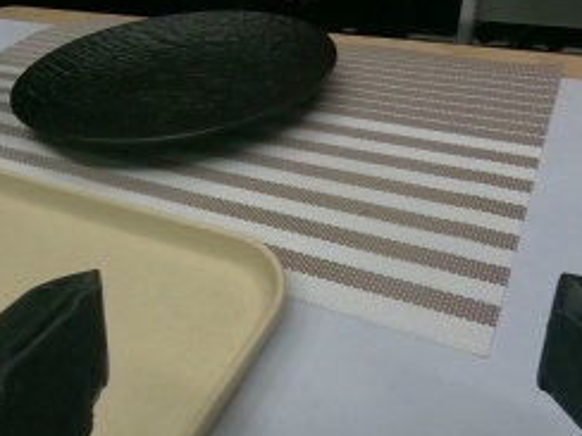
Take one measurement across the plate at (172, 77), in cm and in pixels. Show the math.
True size: about 20.2 cm
Edges: (13, 104), (335, 50)
Apparent size = sqrt((335 - 13)^2 + (104 - 50)^2) = 326 px
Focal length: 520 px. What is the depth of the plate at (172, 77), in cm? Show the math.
Distance from the camera = focal length * true size / apparent size = 520 * 20.2 / 326 = 32.2 cm
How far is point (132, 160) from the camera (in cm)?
29.2
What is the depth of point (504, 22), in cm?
151.3
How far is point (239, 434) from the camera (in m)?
0.163
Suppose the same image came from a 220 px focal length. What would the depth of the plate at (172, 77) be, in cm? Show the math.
Distance from the camera = focal length * true size / apparent size = 220 * 20.2 / 326 = 13.6 cm
